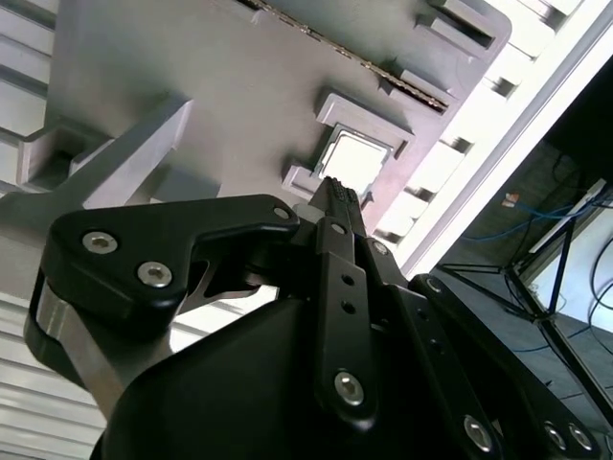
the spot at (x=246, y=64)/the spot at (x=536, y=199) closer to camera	the spot at (x=246, y=64)
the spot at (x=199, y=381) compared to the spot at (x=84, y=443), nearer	the spot at (x=199, y=381)
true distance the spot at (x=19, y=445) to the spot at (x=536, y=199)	138.4 centimeters
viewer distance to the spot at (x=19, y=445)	43.5 centimeters
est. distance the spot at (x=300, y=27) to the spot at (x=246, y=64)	3.8 centimeters
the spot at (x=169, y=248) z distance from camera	8.2 centimeters
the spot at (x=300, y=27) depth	18.6 centimeters
